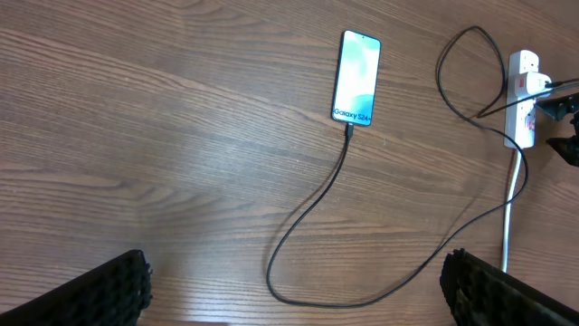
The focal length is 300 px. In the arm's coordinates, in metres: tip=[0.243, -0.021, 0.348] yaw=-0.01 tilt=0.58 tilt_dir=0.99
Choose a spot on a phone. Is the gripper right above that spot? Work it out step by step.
Phone: at (353, 108)
Going straight down, the gripper lands at: (206, 191)
Gap right in the picture ~ 0.236 m
Gap up in the picture ~ 0.137 m
Picture right, in the arm's axes = (cos(yaw), sin(yaw)) = (cos(-0.01), sin(-0.01)) = (1.000, -0.010)
Picture up, in the arm's axes = (-sin(yaw), cos(yaw)) = (0.010, 1.000)
Move = gap right * picture right + gap up * picture up = 0.236 * (1.000, -0.010) + 0.137 * (0.010, 1.000) = (0.237, 0.135) m
New position = tip + move = (0.243, -0.021) + (0.237, 0.135) = (0.480, 0.114) m
Distance to move = sqrt(0.237**2 + 0.135**2) = 0.273 m
Lined up (within 0.02 m)? 0.273 >= 0.02, so no
